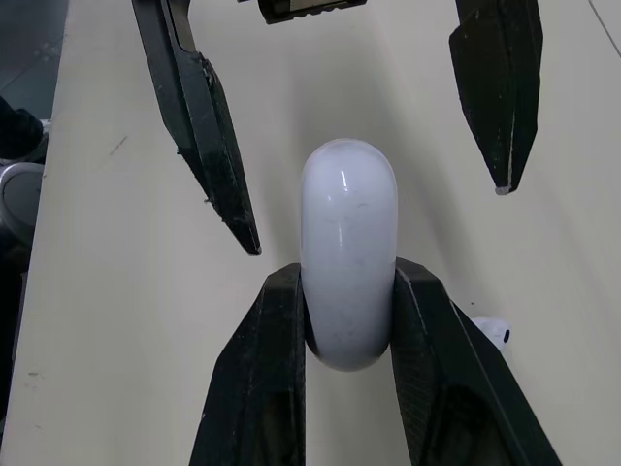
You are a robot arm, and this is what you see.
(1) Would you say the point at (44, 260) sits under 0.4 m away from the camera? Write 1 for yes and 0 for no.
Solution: 1
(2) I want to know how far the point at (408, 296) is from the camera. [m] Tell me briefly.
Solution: 0.074 m.
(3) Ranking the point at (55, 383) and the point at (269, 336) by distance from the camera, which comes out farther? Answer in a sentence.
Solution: The point at (55, 383) is farther.
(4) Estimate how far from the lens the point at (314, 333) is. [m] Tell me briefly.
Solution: Depth: 0.079 m.
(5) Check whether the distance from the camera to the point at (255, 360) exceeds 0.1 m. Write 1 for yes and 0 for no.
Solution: 0
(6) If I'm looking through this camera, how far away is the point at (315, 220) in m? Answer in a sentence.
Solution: I'd estimate 0.077 m.
